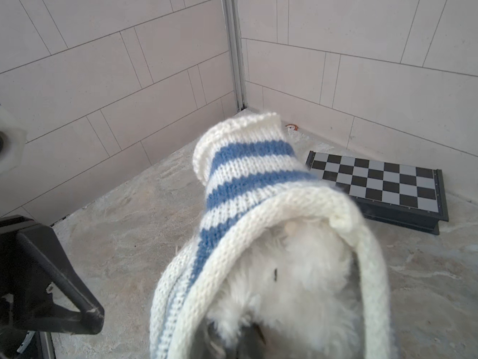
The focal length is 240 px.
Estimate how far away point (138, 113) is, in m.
0.690
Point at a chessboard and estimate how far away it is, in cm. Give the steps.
Pixel: (399, 193)
Endpoints: (373, 219), (381, 161)
Span in the image = sqrt((381 - 373)^2 + (219 - 161)^2) = 59 px
True span ≈ 12.2 cm
Depth = focal length * true span / span in the image = 240 * 12.2 / 59 = 49.6 cm
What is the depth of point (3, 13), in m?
0.459
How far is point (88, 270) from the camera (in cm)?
49.8
